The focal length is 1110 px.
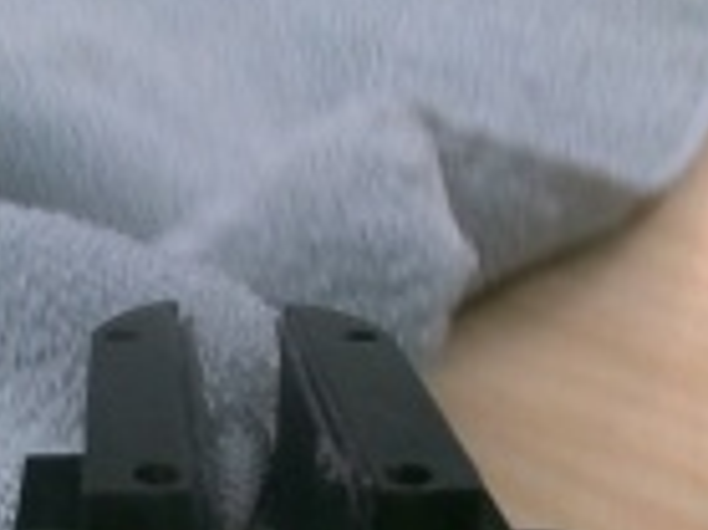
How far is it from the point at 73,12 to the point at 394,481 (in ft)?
0.513

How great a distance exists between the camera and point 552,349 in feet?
0.657

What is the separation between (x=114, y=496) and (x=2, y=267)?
0.069m

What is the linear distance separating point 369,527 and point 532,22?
0.575ft

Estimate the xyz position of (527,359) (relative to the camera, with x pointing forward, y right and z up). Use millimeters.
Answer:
(198, 29, -16)

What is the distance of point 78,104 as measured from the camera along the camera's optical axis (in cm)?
18.3

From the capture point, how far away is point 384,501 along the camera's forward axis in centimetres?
7.8

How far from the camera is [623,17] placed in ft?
0.791

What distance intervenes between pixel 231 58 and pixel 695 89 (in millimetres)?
90

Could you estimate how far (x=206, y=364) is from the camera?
11.9cm

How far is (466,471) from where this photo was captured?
81 millimetres

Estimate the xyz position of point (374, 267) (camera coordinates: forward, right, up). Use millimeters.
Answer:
(143, 2, 0)

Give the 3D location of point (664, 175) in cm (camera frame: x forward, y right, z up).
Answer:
(21.6, 5.5, 1.6)

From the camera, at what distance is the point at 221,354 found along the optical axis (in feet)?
0.396

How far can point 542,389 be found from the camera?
19.5cm

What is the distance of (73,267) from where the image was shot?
5.22 inches

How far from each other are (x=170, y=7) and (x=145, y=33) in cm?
1.1

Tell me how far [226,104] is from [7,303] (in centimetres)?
8.5
